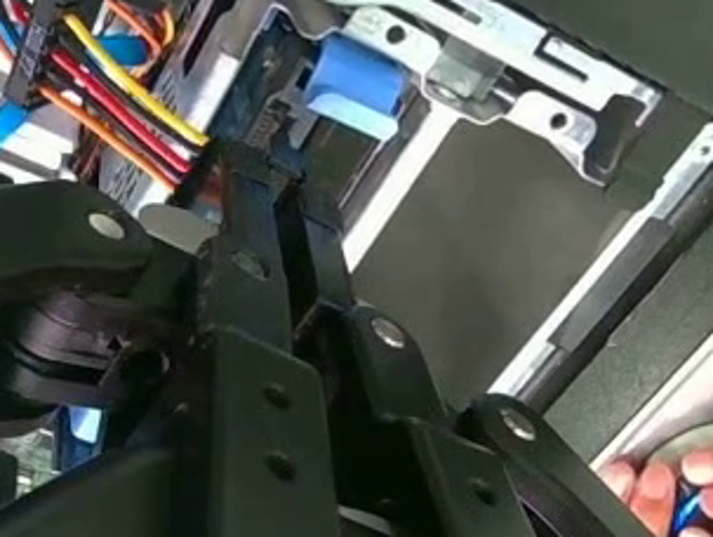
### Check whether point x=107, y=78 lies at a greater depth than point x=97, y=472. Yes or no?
Yes.

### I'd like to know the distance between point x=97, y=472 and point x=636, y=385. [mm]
About 138mm.

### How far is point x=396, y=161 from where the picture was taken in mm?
About 179mm.

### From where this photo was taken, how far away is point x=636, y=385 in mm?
About 194mm.

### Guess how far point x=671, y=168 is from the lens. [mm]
About 175mm.

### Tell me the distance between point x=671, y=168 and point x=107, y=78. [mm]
About 101mm.

